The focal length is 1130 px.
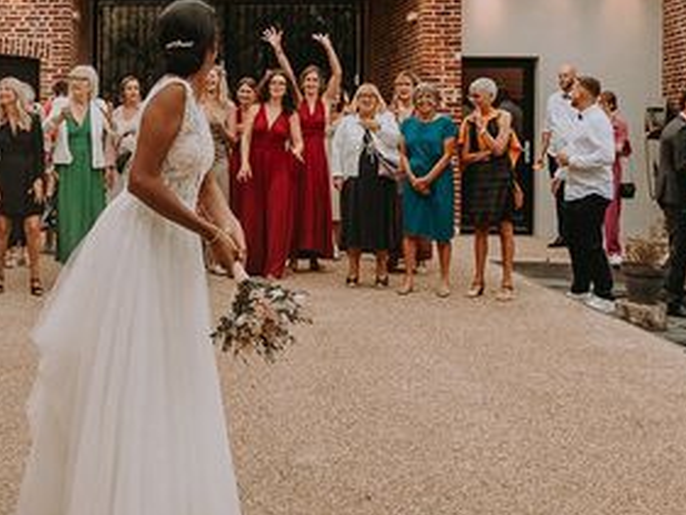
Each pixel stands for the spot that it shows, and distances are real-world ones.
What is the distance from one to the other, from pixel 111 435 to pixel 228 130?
7666mm

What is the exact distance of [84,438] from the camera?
3451 millimetres

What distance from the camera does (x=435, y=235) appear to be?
10.7m

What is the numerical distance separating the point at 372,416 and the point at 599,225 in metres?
4.86

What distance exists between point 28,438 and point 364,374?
2.44 meters

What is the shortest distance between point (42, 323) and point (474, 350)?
4932 mm

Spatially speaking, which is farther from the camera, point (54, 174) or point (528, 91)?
point (528, 91)

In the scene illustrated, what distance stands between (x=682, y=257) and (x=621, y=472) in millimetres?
5573

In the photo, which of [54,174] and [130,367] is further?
[54,174]

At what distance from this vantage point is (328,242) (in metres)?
12.1

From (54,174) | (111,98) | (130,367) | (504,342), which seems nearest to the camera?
(130,367)

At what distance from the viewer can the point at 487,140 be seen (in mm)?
10283

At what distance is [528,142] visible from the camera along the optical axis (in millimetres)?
16848

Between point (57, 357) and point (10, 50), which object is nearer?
point (57, 357)

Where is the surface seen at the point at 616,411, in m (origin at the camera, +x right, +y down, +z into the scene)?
(1.47, 0.82, 6.62)

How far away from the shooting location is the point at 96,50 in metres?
19.3

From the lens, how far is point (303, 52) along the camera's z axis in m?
19.6

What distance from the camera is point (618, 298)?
10800mm

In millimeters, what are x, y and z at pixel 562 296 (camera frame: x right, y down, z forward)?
(1989, 334, 10928)

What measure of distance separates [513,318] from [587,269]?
1.49 m

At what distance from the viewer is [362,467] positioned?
5.23m

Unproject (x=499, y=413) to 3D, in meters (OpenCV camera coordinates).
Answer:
(0.82, 0.83, 6.41)

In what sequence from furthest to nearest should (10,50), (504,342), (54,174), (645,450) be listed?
(10,50), (54,174), (504,342), (645,450)
